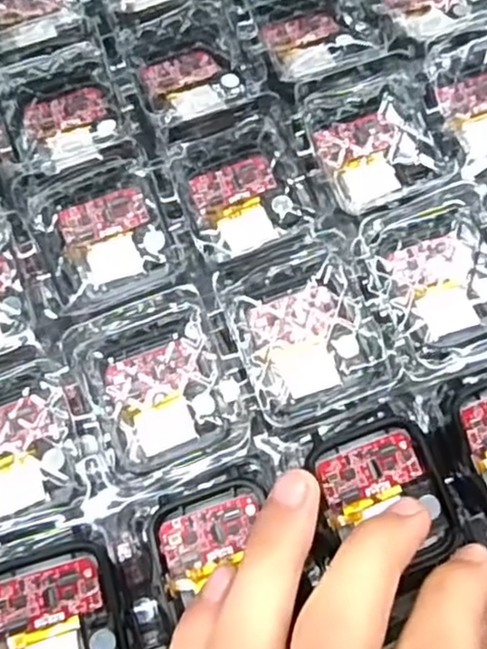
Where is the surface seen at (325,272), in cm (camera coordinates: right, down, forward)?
(2.7, -1.7, 21.9)

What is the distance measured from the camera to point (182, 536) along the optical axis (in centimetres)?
20.0

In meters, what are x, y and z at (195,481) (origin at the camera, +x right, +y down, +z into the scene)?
(-0.014, 0.047, 0.208)

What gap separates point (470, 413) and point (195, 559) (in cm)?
9.1

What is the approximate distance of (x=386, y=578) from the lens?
0.571ft

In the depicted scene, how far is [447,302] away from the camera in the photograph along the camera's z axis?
22.9 centimetres

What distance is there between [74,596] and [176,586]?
0.03 metres

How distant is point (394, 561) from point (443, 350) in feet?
0.23

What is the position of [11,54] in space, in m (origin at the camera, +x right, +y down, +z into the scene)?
(-0.086, -0.100, 0.252)

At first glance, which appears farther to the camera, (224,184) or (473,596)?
(224,184)

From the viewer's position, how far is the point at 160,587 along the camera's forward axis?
7.69 inches

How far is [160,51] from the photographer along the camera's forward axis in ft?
0.83

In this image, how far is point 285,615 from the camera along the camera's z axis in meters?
0.17

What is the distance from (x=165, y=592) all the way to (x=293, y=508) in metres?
0.05

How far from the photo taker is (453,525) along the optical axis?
19.8cm

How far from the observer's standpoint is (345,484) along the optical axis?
201mm

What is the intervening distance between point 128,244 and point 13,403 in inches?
2.60

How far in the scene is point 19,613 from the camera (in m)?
0.19

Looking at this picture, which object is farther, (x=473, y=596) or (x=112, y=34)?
(x=112, y=34)

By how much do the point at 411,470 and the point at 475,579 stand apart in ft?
0.12
